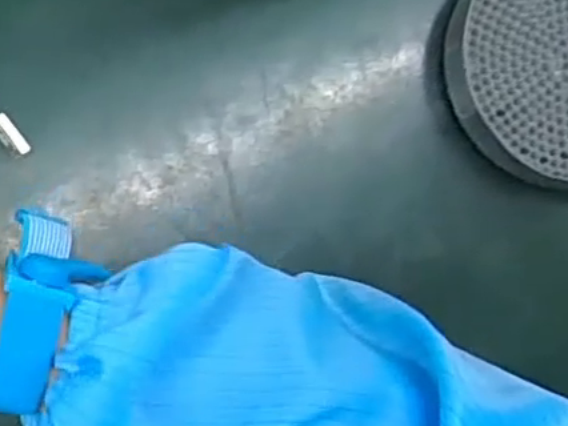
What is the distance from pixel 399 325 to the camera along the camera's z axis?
30.7 centimetres

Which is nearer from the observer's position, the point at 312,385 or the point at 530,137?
the point at 312,385

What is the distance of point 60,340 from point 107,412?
30 mm

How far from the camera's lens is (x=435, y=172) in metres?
0.373

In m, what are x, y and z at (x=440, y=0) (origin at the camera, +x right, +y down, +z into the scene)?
(0.068, -0.095, 0.374)

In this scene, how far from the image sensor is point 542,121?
374mm

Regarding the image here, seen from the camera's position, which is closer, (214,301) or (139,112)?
(214,301)

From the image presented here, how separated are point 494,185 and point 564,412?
10.5 centimetres

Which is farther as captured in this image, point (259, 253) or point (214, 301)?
point (259, 253)

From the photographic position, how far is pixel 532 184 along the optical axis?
0.373 meters

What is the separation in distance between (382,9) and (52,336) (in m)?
0.213

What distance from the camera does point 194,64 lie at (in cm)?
34.7

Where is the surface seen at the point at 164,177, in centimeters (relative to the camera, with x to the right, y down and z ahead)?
(-5.1, -1.5, 33.8)

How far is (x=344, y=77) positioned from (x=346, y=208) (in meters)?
0.058

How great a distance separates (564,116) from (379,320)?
0.447 feet

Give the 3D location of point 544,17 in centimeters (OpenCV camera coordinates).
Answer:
(11.2, -8.6, 37.7)

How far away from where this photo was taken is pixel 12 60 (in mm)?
327

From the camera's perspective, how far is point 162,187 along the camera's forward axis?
0.337 metres

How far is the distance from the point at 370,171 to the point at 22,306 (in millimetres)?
177

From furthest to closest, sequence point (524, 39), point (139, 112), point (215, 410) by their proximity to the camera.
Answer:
point (524, 39) > point (139, 112) > point (215, 410)

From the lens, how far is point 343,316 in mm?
318

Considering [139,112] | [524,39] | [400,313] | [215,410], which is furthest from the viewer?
[524,39]

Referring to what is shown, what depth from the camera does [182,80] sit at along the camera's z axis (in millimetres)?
345
